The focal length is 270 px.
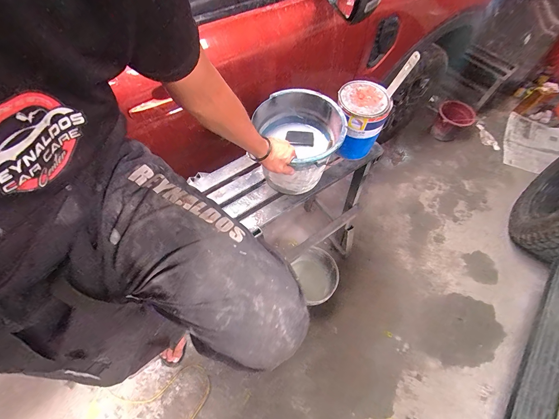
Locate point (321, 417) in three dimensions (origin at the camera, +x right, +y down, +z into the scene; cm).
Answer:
(22.4, 111.0, 142.9)

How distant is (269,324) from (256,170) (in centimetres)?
70.3

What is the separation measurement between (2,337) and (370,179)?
2.09 meters

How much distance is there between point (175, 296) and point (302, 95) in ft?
2.34

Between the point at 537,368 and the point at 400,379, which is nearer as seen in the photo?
the point at 537,368

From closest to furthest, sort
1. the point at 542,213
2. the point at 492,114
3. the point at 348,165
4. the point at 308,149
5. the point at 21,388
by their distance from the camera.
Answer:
the point at 308,149
the point at 348,165
the point at 21,388
the point at 542,213
the point at 492,114

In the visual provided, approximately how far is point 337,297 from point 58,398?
5.342ft

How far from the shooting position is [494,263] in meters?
1.83

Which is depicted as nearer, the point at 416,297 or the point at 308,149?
the point at 308,149

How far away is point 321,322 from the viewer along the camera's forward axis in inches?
65.50

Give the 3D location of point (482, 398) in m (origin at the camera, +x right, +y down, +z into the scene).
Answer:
(1.118, 1.042, 1.474)

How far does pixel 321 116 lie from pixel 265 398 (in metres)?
1.48

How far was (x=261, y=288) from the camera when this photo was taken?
303mm

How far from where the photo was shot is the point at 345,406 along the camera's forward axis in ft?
4.76

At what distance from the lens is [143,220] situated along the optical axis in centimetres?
32.8

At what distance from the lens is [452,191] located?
2055 mm

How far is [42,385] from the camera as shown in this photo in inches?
55.75

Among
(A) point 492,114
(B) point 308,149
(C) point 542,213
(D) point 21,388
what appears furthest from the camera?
(A) point 492,114

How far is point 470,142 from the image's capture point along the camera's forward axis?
88.40 inches

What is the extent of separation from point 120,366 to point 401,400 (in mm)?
1530

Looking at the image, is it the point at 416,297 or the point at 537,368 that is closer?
the point at 537,368

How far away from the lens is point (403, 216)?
1.95 meters

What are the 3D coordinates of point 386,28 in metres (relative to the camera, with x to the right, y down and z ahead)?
(0.445, -0.756, 1.120)
